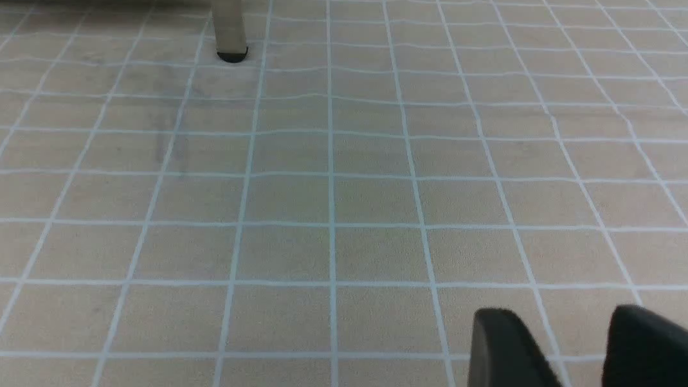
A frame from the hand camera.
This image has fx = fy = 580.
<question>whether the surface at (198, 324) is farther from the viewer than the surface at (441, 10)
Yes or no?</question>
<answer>no</answer>
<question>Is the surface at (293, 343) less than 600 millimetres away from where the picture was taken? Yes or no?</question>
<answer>yes</answer>
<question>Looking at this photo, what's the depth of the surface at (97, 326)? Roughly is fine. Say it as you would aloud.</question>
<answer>two hundred forty-seven millimetres</answer>
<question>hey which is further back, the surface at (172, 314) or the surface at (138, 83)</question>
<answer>the surface at (138, 83)</answer>
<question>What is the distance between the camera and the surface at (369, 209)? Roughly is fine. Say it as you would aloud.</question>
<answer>three hundred six millimetres</answer>
